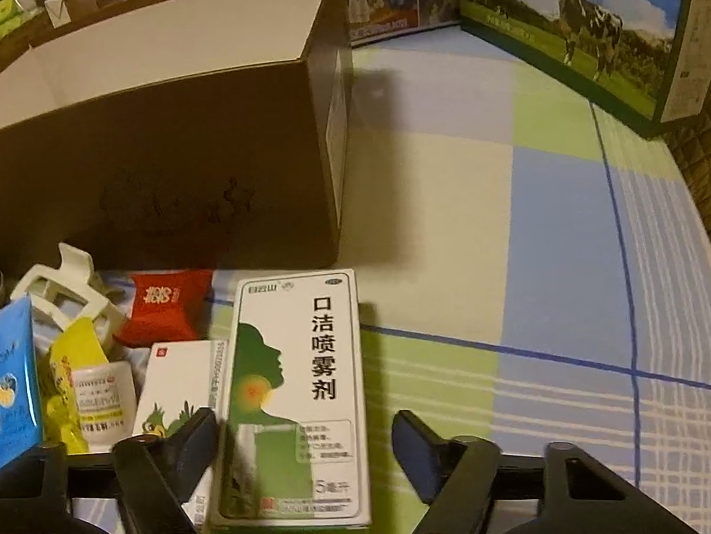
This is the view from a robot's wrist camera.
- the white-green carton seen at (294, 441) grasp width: 57 mm
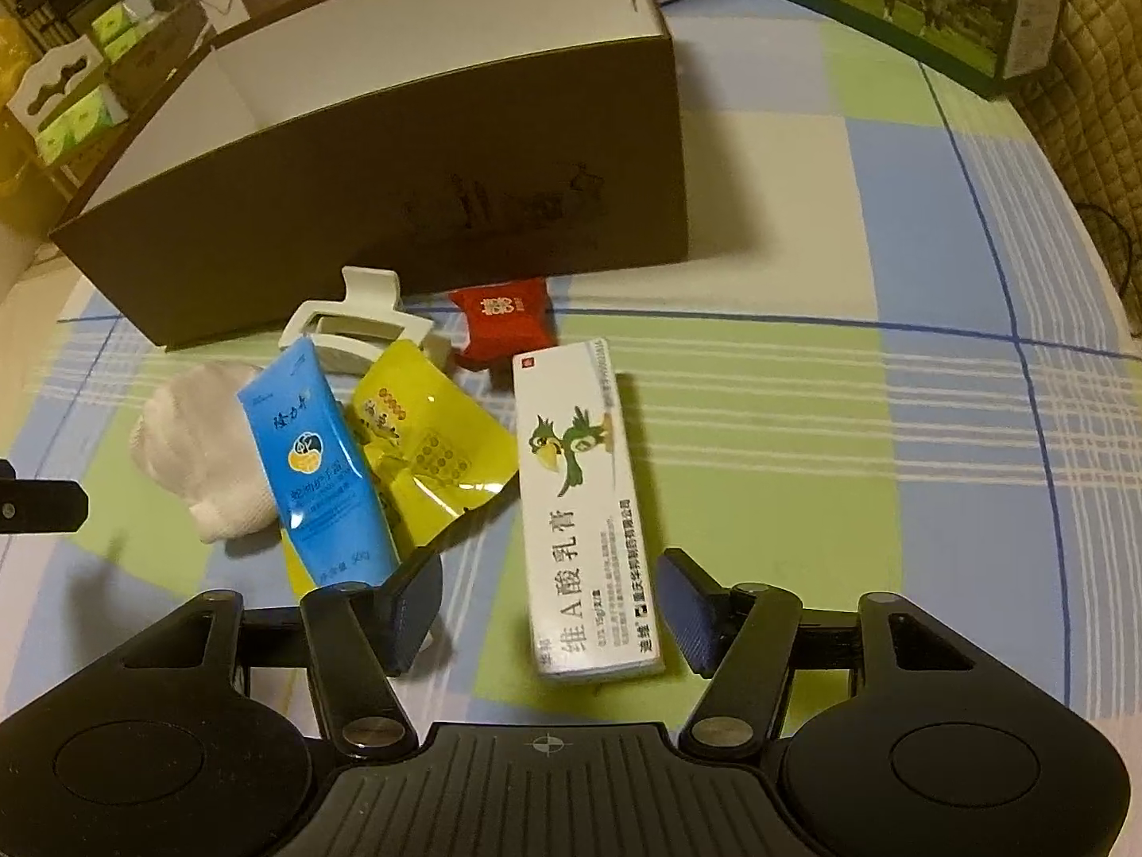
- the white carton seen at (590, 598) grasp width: 39 mm
